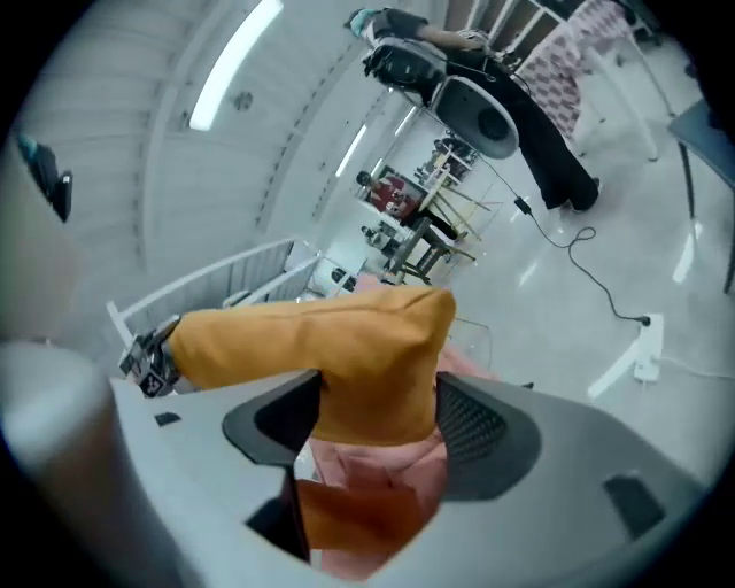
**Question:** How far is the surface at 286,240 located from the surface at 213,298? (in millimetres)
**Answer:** roughly 1012 millimetres

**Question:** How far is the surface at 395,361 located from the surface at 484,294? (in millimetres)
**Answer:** roughly 1391 millimetres

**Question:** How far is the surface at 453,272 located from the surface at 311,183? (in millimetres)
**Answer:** roughly 3228 millimetres

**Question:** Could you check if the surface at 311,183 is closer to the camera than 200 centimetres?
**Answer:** No.

